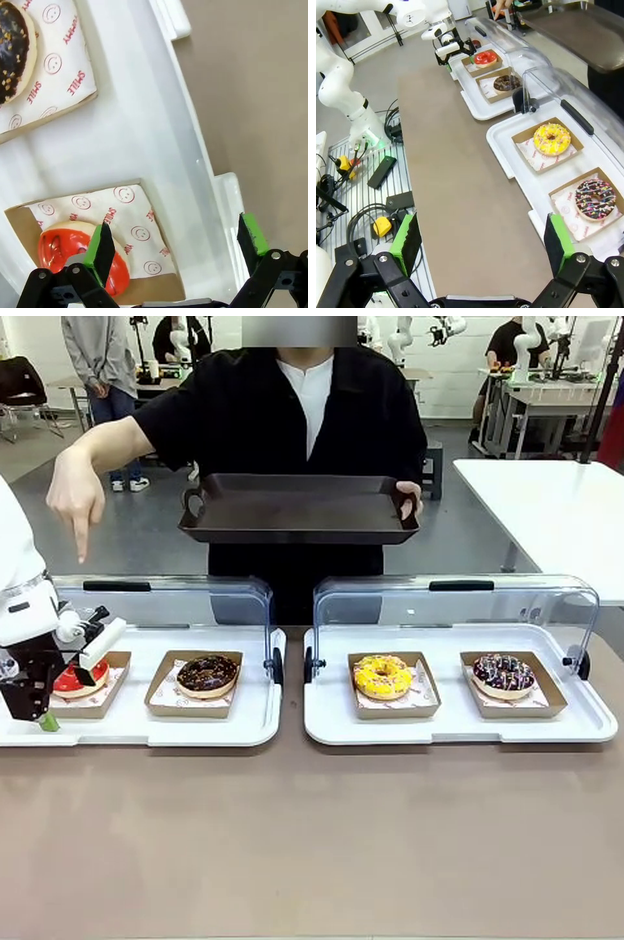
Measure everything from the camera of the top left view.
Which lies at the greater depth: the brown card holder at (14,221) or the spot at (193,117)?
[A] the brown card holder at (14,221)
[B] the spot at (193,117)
A
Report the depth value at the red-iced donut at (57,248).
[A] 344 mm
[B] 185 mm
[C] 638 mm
B
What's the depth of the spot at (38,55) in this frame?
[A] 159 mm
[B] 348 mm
A
